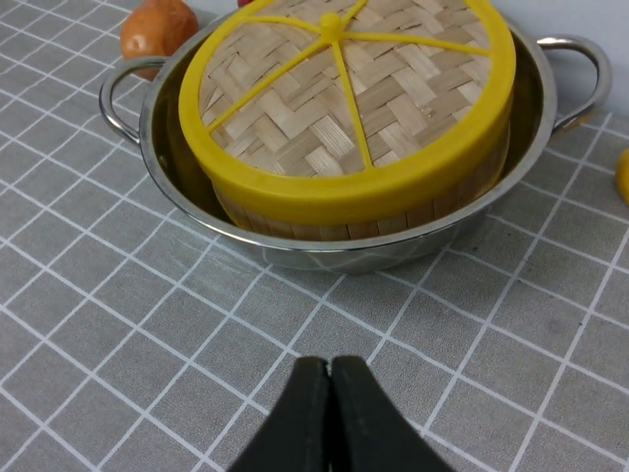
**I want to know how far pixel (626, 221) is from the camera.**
about 39.6 cm

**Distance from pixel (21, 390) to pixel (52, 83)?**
about 34.0 cm

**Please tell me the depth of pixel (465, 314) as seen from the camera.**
about 37.0 cm

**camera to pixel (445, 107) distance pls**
about 34.2 cm

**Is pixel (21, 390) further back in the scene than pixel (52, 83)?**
no

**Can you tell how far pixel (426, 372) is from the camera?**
about 35.0 cm

